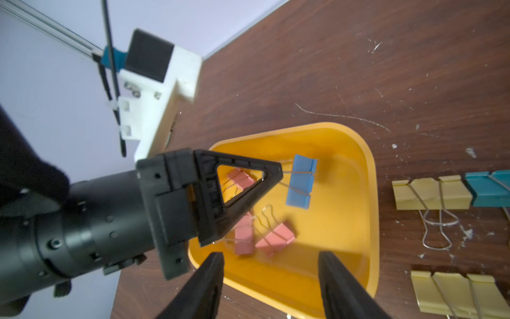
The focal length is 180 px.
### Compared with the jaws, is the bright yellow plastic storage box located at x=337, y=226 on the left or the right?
Right, no doubt.

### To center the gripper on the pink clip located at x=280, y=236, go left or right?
Pretty sure it's right.

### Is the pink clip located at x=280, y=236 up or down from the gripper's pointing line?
For pointing at the pink clip located at x=280, y=236, the required vertical shift in the gripper's frame is down.

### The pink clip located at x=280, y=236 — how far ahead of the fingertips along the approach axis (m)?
About 0.105 meters along the axis.

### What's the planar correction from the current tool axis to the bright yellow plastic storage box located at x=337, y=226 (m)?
Move the gripper 0.086 meters to the right and 0.069 meters down.

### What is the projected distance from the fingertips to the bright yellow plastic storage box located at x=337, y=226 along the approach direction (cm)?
Roughly 9.3 centimeters ahead of the tips.

